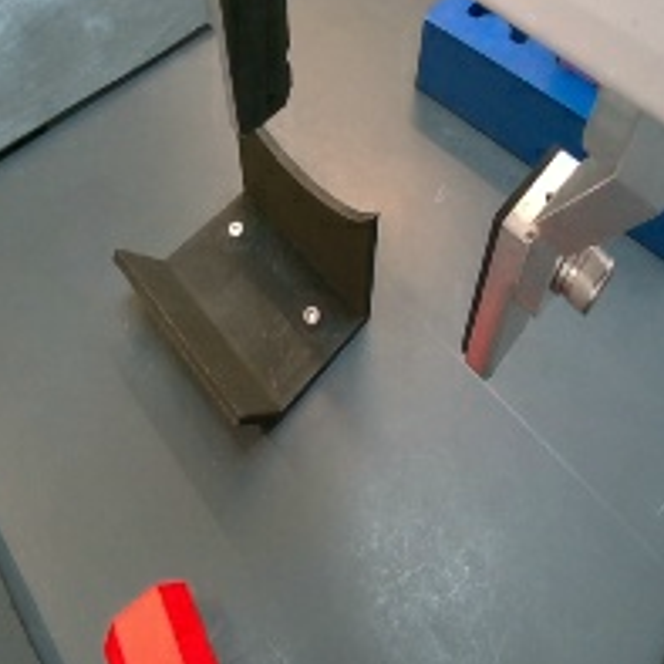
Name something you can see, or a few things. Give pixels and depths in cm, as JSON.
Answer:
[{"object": "fixture", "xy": [254, 301], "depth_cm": 33.8}, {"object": "board", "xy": [540, 102], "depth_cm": 37.0}]

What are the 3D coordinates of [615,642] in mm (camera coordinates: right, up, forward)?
(141, -116, 262)

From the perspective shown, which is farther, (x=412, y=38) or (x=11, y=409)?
(x=412, y=38)

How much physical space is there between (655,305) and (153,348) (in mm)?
331

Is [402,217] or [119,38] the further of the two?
[119,38]

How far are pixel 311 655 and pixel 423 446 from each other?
0.340ft

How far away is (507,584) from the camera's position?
27.3 cm

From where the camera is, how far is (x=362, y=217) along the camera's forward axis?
28.7cm

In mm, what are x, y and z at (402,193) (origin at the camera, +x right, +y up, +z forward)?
(53, 77, 389)

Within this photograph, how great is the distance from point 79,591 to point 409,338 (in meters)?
0.21

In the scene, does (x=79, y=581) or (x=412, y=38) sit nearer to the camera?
(x=79, y=581)

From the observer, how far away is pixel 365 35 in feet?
1.55

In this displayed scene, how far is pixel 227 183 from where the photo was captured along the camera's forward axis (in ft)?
1.28

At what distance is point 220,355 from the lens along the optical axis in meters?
0.31

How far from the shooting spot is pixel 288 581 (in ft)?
0.90

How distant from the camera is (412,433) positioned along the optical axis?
0.31 meters

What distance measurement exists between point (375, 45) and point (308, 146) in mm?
117

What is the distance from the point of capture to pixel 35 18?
0.40 metres
